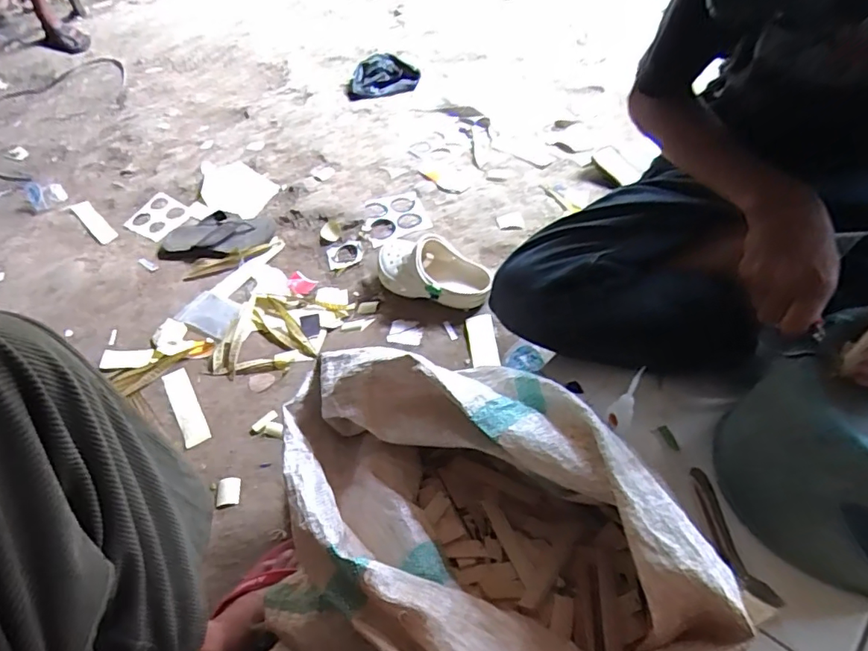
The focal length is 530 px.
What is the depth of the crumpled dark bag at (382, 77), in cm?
152.1
